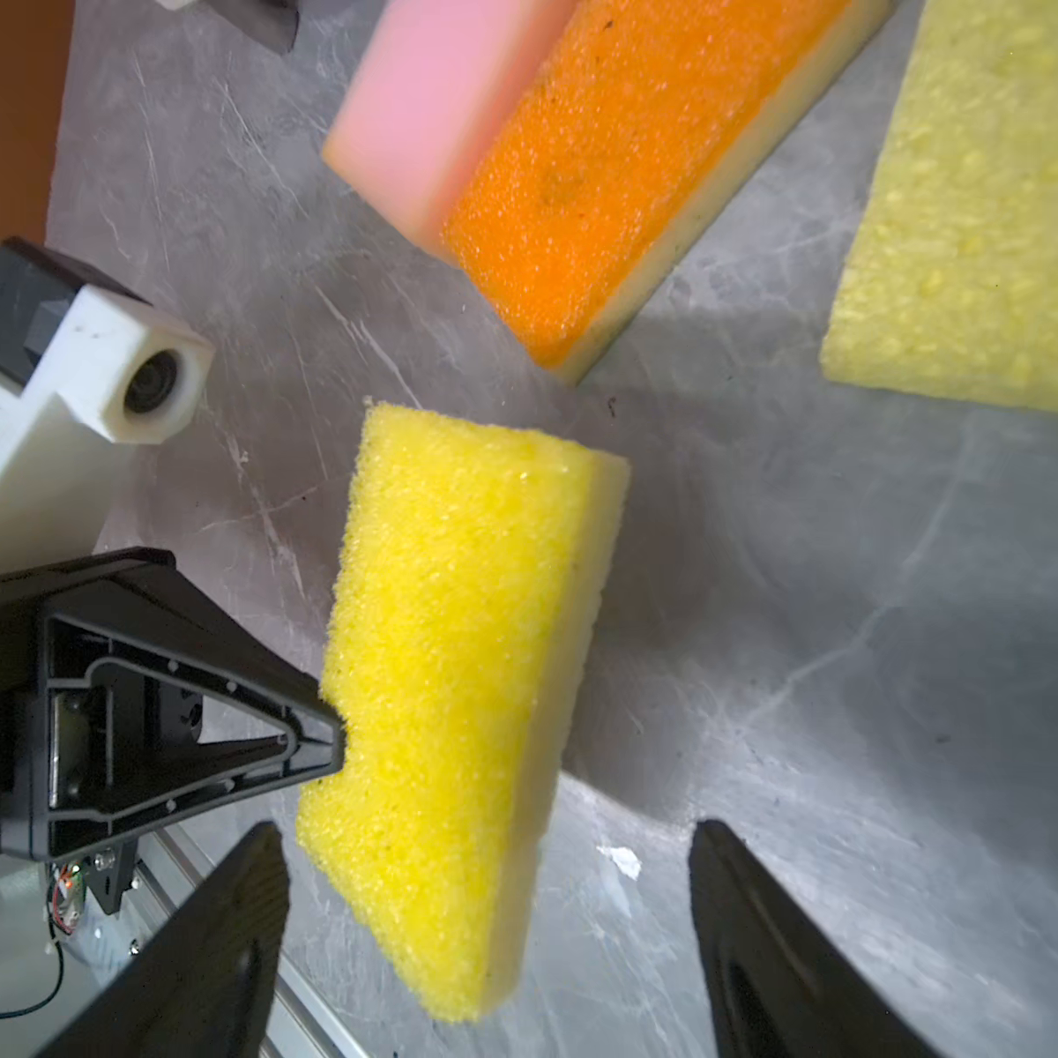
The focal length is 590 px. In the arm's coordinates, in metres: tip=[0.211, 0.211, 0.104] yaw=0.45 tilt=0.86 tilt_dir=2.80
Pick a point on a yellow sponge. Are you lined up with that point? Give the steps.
Yellow sponge: pixel (485, 512)
Where the gripper would land if it went straight down: (685, 734)
Offset right in the image ≈ -0.017 m
Offset up in the image ≈ 0.054 m
Image right, in the arm's axes = (cos(yaw), sin(yaw)) = (cos(0.45), sin(0.45)) = (0.900, 0.435)
Image up, in the arm's axes = (-sin(yaw), cos(yaw)) = (-0.435, 0.900)
Move = offset right × image right + offset up × image up = -0.017 × (0.900, 0.435) + 0.054 × (-0.435, 0.900) = (-0.039, 0.041) m
New position = tip + move = (0.211, 0.211) + (-0.039, 0.041) = (0.172, 0.252) m
Distance to move = √((-0.039)² + 0.041²) = 0.057 m
Lined up (within 0.02 m)? 0.057 ≥ 0.02, so no
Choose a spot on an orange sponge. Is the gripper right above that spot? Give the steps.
Orange sponge: pixel (667, 93)
Where the gripper would land if it went straight down: (685, 734)
Offset right in the image ≈ 0.011 m (measured parallel to the ground, though from here the point appears left of the landing spot)
Offset up in the image ≈ 0.158 m
Image right, in the arm's axes = (cos(yaw), sin(yaw)) = (cos(0.45), sin(0.45)) = (0.900, 0.435)
Image up, in the arm's axes = (-sin(yaw), cos(yaw)) = (-0.435, 0.900)
Move = offset right × image right + offset up × image up = 0.011 × (0.900, 0.435) + 0.158 × (-0.435, 0.900) = (-0.059, 0.147) m
New position = tip + move = (0.211, 0.211) + (-0.059, 0.147) = (0.152, 0.358) m
Distance to move = √((-0.059)² + 0.147²) = 0.158 m
Lined up (within 0.02 m)? 0.158 ≥ 0.02, so no
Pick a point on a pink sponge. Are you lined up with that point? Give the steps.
Pink sponge: pixel (450, 60)
Where the gripper would land if it went straight down: (685, 734)
Offset right in the image ≈ -0.055 m
Offset up in the image ≈ 0.196 m
Image right, in the arm's axes = (cos(yaw), sin(yaw)) = (cos(0.45), sin(0.45)) = (0.900, 0.435)
Image up, in the arm's axes = (-sin(yaw), cos(yaw)) = (-0.435, 0.900)
Move = offset right × image right + offset up × image up = -0.055 × (0.900, 0.435) + 0.196 × (-0.435, 0.900) = (-0.135, 0.152) m
New position = tip + move = (0.211, 0.211) + (-0.135, 0.152) = (0.076, 0.363) m
Distance to move = √((-0.135)² + 0.152²) = 0.203 m
Lined up (within 0.02 m)? 0.203 ≥ 0.02, so no
